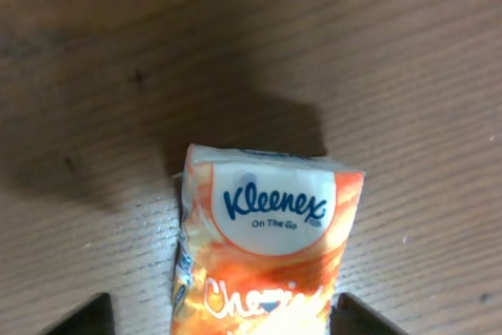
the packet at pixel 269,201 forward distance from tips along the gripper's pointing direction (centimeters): 1
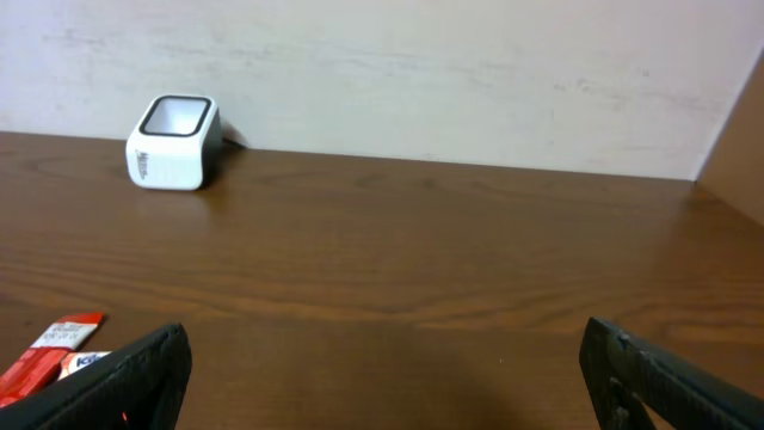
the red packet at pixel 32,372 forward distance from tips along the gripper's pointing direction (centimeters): 11
